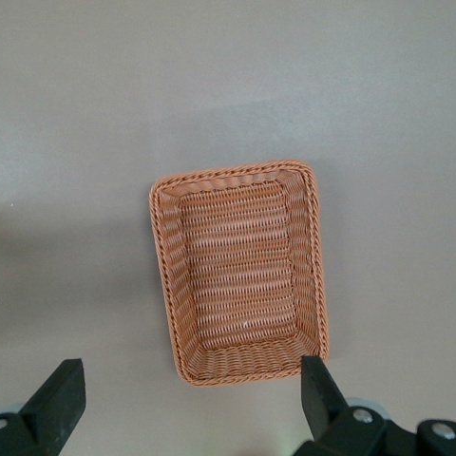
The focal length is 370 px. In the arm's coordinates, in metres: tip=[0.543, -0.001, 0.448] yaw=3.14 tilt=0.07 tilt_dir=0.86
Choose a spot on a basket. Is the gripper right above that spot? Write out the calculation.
Basket: at (236, 230)
Where the gripper would land: (221, 220)
Gap right in the image: about 0.024 m
Gap up in the image: about -0.016 m
Image right, in the arm's axes = (cos(yaw), sin(yaw)) = (cos(3.14), sin(3.14)) = (-1.000, 0.002)
Image up, in the arm's axes = (-sin(yaw), cos(yaw)) = (-0.002, -1.000)
Move = gap right * image right + gap up * image up = 0.024 * (-1.000, 0.002) + (-0.016) * (-0.002, -1.000) = (-0.024, 0.016) m
Goal = tip + move = (0.543, -0.001) + (-0.024, 0.016) = (0.519, 0.015) m
Length of the move = sqrt((-0.024)^2 + 0.016^2) = 0.029 m
Lined up (within 0.02 m)? 0.029 >= 0.02, so no
